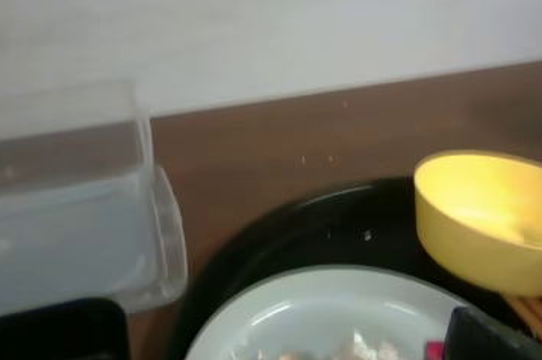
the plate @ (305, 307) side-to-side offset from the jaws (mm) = right 62
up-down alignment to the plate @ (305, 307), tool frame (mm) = down 153
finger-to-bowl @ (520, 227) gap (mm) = 345
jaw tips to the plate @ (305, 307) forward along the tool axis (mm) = 175
